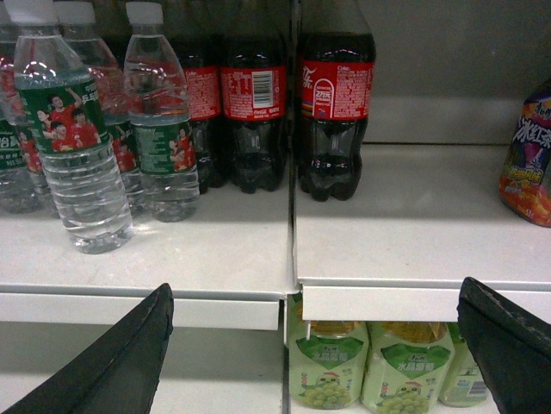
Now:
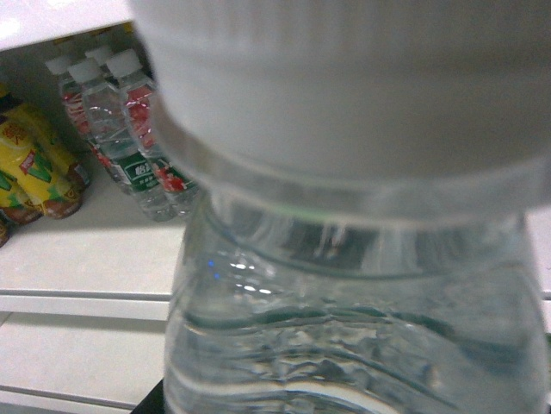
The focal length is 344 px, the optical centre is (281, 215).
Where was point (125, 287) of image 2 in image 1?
out of view
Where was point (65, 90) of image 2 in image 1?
out of view
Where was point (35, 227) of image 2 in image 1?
out of view
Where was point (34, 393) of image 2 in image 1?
out of view
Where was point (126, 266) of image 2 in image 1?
out of view
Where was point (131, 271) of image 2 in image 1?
out of view
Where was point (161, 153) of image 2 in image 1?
[32, 121]
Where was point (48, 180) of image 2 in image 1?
out of view
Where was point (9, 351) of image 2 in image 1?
out of view
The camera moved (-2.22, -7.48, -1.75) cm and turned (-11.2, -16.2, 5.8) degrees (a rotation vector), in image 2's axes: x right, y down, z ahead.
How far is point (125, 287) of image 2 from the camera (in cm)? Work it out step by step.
Match in image 1: out of view, so can't triangulate
Depth: about 42.3 cm
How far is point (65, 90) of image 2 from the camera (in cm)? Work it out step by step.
Match in image 1: out of view, so can't triangulate
Depth: about 47.2 cm
